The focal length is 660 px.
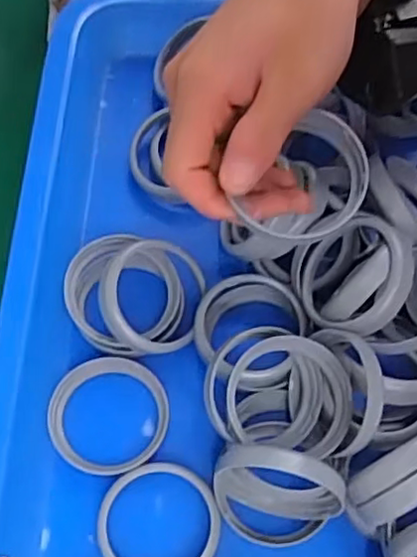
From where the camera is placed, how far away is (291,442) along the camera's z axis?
0.315 m

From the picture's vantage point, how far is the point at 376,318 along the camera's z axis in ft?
0.999

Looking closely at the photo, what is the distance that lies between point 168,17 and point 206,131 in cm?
18.1

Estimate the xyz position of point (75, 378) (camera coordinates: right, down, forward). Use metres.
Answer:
(-0.068, 0.052, 0.335)

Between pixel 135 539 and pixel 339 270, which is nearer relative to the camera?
pixel 135 539

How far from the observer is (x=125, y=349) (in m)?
0.340

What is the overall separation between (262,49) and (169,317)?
5.84 inches

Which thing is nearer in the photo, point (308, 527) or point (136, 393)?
point (308, 527)

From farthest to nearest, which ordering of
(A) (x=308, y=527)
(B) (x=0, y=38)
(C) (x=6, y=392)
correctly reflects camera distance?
(B) (x=0, y=38), (C) (x=6, y=392), (A) (x=308, y=527)

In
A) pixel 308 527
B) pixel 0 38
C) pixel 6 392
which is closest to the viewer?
pixel 308 527

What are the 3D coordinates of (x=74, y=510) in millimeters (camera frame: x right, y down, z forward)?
(-66, 115, 317)

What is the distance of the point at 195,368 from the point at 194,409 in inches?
0.86

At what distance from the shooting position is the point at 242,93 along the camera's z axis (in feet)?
0.875

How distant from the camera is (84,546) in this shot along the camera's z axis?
30.8 centimetres

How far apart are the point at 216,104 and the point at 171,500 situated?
18.6 centimetres

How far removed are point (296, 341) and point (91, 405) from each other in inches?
4.51

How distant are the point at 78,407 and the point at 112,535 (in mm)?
69

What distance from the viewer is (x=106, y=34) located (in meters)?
0.420

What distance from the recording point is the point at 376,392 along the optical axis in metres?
0.298

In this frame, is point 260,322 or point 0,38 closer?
point 260,322

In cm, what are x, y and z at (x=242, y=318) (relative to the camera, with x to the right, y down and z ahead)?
(1.9, 2.3, 35.9)

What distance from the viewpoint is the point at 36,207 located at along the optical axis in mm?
369

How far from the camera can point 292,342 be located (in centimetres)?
30.8
